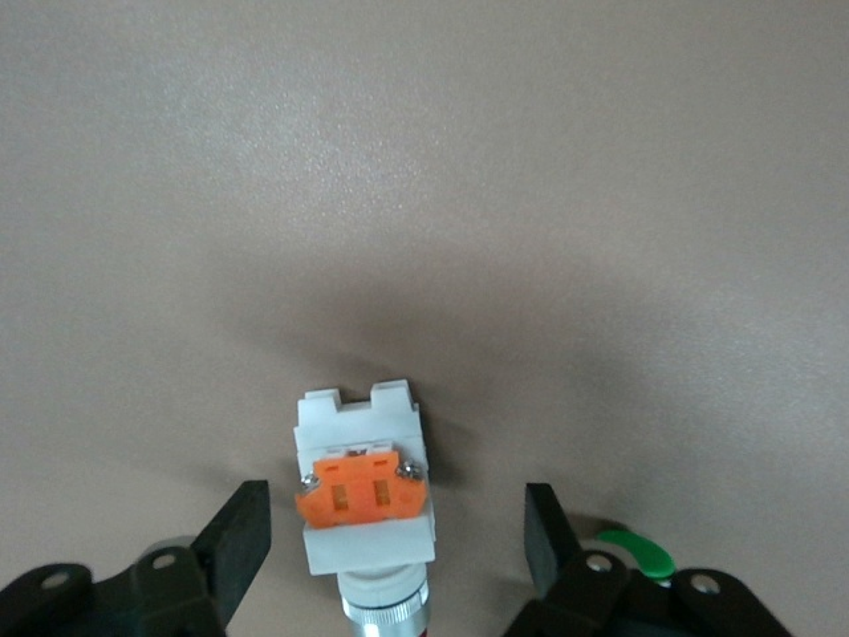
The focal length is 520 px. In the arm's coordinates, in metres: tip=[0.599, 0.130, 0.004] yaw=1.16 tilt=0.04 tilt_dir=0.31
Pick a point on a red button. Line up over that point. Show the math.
Red button: at (365, 511)
Where the gripper would land: (396, 518)
Error right in the picture ≈ -0.008 m
Error up in the picture ≈ 0.011 m
Picture right, in the arm's axes = (cos(yaw), sin(yaw)) = (cos(1.16), sin(1.16)) = (0.399, 0.917)
Picture up, in the arm's axes = (-sin(yaw), cos(yaw)) = (-0.917, 0.399)
Move = error right × picture right + error up × picture up = -0.008 × (0.399, 0.917) + 0.011 × (-0.917, 0.399) = (-0.013, -0.003) m
Goal = tip + move = (0.599, 0.130) + (-0.013, -0.003) = (0.586, 0.127) m
Distance to move = √((-0.013)² + (-0.003)²) = 0.013 m
Lined up already (within 0.02 m)? 0.013 < 0.02, so yes
